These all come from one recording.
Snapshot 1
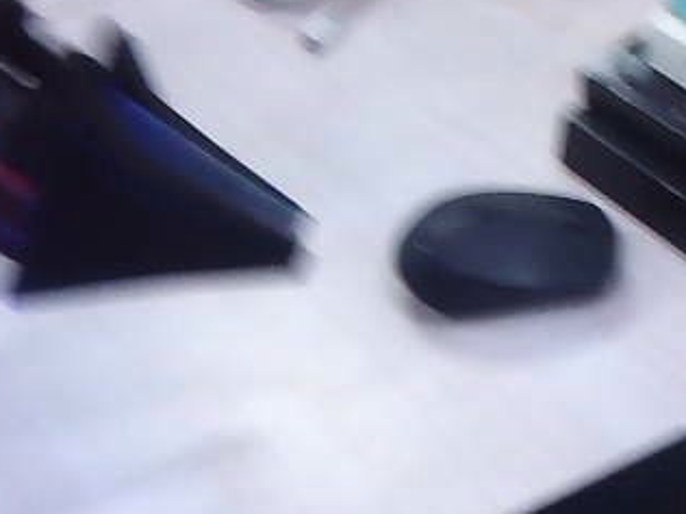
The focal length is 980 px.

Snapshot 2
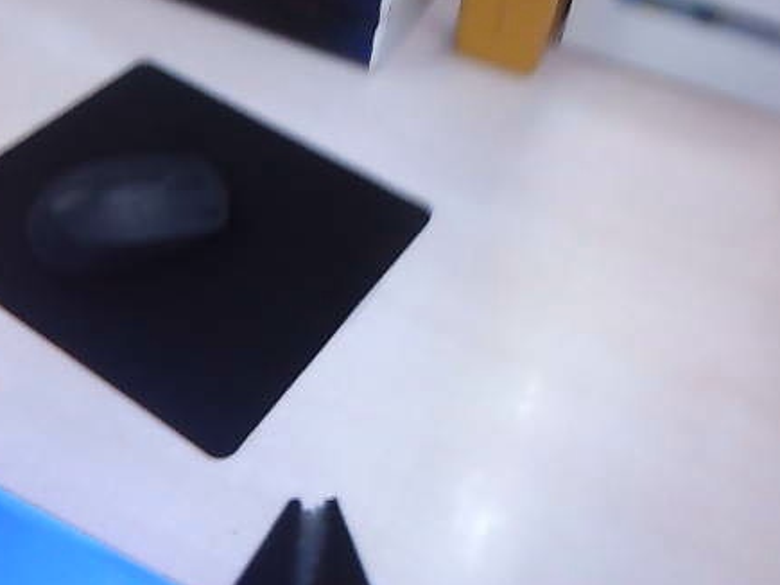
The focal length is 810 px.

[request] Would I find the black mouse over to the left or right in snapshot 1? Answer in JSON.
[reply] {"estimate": "right"}
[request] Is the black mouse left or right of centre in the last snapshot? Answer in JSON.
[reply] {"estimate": "left"}
